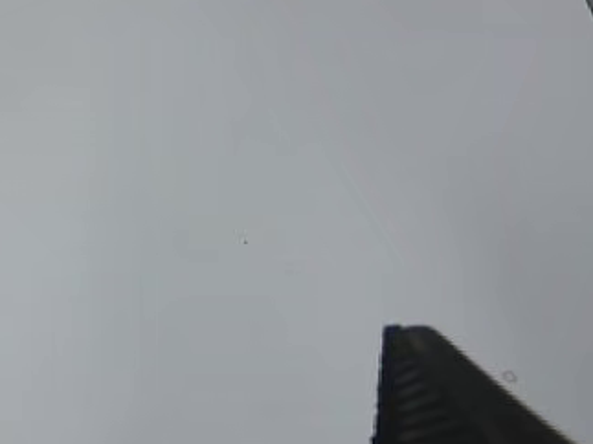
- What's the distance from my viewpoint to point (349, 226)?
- About 43.9 cm.
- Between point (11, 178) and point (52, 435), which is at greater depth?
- Point (11, 178).
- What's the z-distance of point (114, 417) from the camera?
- About 36.2 cm.
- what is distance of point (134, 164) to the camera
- About 43.9 cm.
